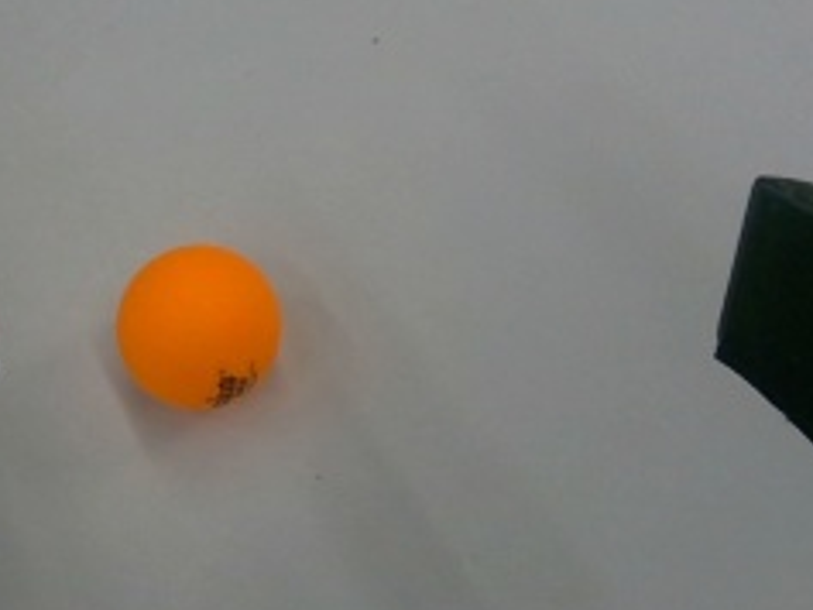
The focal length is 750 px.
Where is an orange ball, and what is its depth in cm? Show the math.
Location: (197, 323)
Edge pixels: (163, 254), (235, 399)
Apparent size = √((235 − 163)² + (399 − 254)²) = 162 px
True size ≈ 3.8 cm
Distance from the camera = focal length × true size ÷ apparent size = 750 × 3.8 ÷ 162 = 17.6 cm
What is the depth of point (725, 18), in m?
0.273
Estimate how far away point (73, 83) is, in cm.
25.5
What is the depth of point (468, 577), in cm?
17.2
